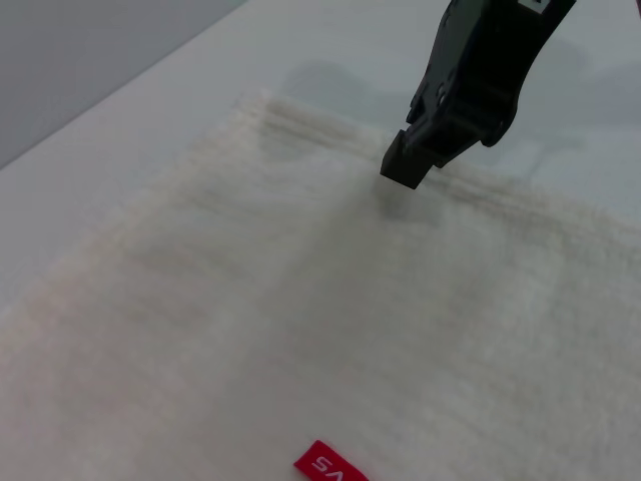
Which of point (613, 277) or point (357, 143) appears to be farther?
point (357, 143)

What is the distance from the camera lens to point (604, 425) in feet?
0.73

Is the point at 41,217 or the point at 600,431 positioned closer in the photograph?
the point at 600,431

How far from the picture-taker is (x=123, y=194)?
0.34 metres

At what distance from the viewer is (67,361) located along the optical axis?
0.27 m

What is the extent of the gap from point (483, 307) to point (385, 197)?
0.264 ft

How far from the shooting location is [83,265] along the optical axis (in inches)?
11.92

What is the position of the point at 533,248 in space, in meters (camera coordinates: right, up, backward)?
(0.101, -0.002, -0.281)

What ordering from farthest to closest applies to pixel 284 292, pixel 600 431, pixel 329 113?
pixel 329 113
pixel 284 292
pixel 600 431

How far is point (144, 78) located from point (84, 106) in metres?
0.05

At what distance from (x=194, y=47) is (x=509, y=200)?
254 mm

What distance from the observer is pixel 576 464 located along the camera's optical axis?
21.4 centimetres

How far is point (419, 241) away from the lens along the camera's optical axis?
0.954ft

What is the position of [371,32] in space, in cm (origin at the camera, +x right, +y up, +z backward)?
(4.0, 14.6, -42.6)

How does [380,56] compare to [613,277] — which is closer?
[613,277]

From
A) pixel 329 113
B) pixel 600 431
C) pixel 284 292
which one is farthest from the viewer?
pixel 329 113

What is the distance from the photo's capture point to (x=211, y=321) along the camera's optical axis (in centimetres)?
27.1

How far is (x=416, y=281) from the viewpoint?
0.903 ft

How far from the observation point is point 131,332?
0.27 meters

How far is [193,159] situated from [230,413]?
0.536 feet

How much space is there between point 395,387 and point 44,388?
0.476 feet

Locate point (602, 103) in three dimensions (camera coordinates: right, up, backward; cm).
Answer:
(16.3, 7.9, -34.8)

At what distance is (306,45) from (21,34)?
17.9cm
